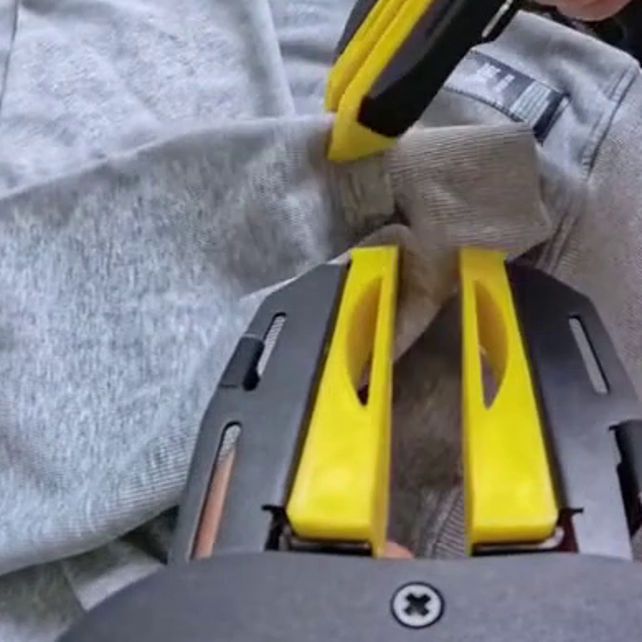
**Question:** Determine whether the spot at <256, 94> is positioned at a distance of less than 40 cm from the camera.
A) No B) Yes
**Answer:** B) Yes

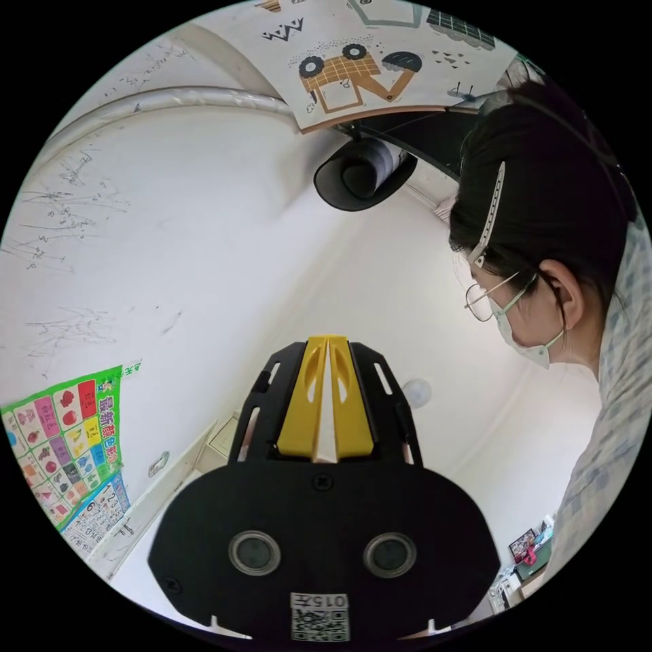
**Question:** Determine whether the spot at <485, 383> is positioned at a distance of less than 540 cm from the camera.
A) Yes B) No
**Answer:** A) Yes

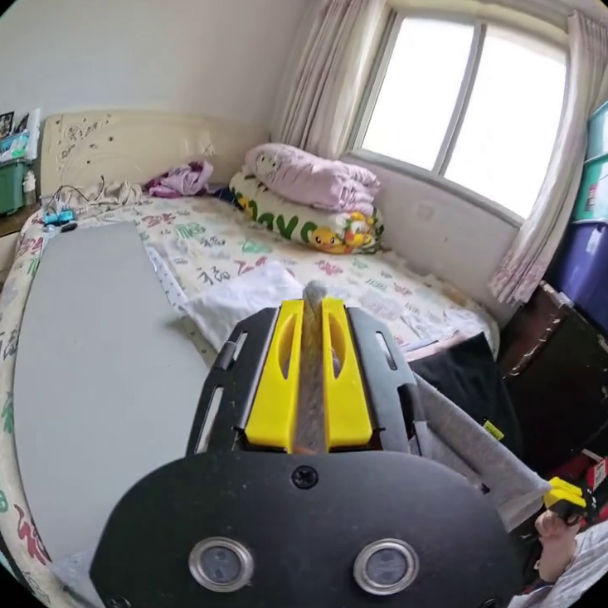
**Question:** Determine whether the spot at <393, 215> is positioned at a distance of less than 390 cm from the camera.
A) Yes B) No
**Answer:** A) Yes

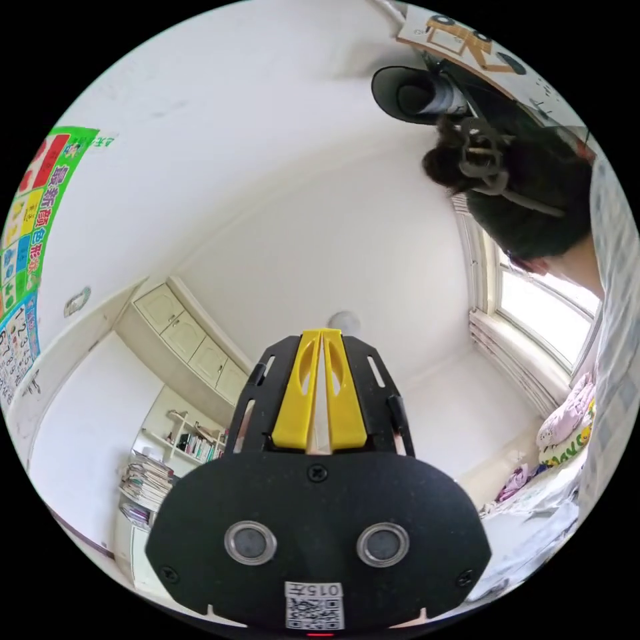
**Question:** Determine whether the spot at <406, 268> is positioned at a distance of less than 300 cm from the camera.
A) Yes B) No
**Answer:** A) Yes

